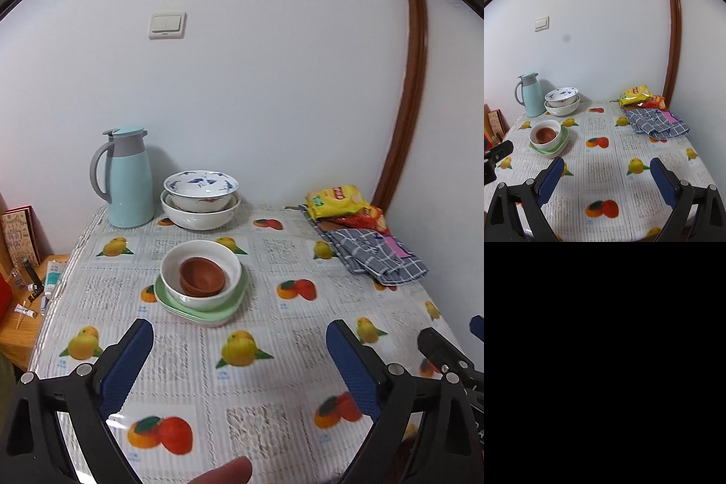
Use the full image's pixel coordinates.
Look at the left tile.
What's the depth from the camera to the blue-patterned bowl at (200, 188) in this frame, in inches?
23.9 in, roughly.
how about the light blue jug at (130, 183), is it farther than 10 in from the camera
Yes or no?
Yes.
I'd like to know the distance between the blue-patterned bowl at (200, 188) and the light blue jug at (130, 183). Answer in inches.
About 8.0 in apart.
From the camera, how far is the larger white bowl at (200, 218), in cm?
That's 47.9 cm.
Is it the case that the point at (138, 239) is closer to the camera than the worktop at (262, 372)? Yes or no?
No.
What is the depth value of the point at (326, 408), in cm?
Depth: 24.0 cm.
